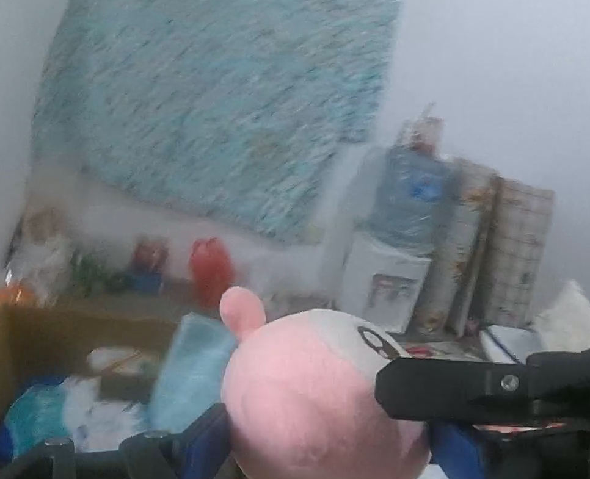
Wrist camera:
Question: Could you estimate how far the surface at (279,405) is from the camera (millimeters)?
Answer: That's 121 mm.

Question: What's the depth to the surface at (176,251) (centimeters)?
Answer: 186.8 cm, roughly.

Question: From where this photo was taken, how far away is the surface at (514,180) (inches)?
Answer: Its depth is about 71.7 in.

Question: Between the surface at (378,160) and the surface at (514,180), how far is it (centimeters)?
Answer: Somewhere around 60.8 cm.

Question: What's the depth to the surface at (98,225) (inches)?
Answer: 70.3 in or so.

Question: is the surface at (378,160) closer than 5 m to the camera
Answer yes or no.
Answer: Yes.

